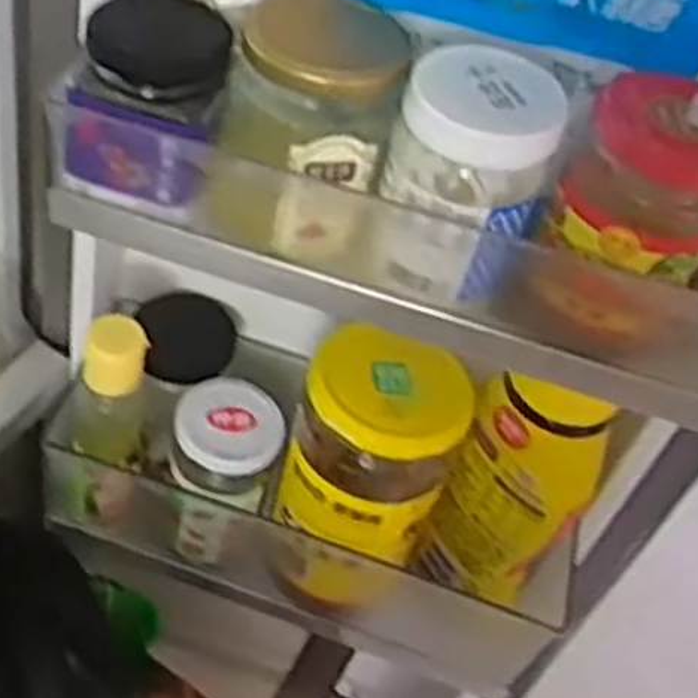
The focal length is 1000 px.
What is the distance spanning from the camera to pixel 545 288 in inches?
15.88

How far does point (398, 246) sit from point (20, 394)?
345mm

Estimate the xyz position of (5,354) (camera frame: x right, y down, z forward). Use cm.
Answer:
(-23.0, 0.4, 65.2)

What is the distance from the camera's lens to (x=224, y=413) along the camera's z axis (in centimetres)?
55.8

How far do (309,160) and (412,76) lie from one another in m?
0.049

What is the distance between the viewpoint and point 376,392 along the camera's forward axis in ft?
1.690

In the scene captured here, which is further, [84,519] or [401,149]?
[84,519]

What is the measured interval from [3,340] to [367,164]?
35.3 cm

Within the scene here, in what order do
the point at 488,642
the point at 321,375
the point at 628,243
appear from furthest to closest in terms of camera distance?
the point at 488,642
the point at 321,375
the point at 628,243

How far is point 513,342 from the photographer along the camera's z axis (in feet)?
1.363

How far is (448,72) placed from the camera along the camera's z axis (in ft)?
1.227

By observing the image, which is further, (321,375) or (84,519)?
(84,519)

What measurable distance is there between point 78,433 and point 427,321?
0.803 feet

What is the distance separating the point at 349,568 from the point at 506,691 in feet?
0.410

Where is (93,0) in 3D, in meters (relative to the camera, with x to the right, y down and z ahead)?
(-0.114, -0.156, 0.430)

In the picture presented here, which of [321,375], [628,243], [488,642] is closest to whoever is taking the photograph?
[628,243]

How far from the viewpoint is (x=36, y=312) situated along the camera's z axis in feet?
2.129

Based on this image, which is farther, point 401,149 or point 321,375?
point 321,375

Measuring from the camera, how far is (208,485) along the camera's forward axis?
55.7 cm

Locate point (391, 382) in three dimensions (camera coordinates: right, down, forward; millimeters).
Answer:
(21, 17, 525)

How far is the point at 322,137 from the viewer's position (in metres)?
0.378

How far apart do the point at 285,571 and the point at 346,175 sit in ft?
0.917

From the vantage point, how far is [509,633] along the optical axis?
0.569m
